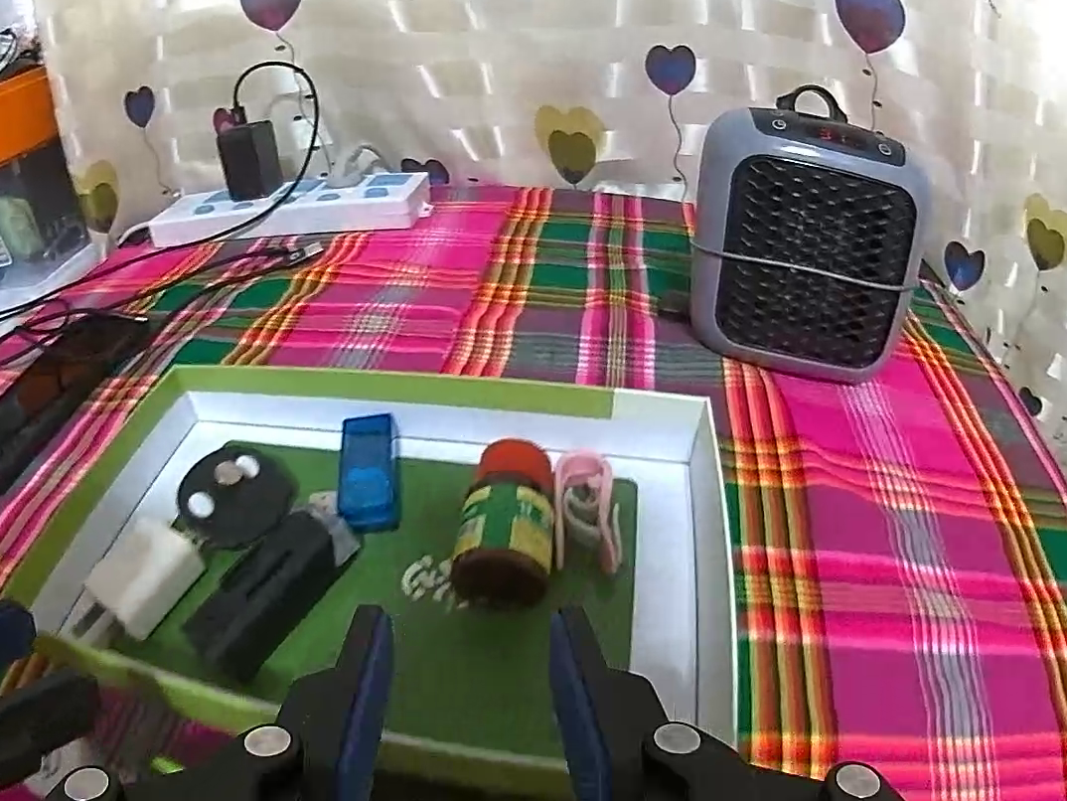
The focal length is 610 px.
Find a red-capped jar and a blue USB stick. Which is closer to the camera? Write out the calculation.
Red-capped jar: pixel (507, 525), depth ≈ 18.9 cm
Blue USB stick: pixel (368, 470), depth ≈ 23.3 cm
Depths: 18.9 < 23.3
Closer to the camera: red-capped jar
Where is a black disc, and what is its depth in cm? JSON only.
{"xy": [236, 495], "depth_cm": 22.7}
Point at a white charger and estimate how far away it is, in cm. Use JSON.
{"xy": [142, 579], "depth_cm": 19.4}
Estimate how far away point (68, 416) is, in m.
0.306
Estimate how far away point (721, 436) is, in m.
0.259
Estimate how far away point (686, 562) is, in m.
0.210
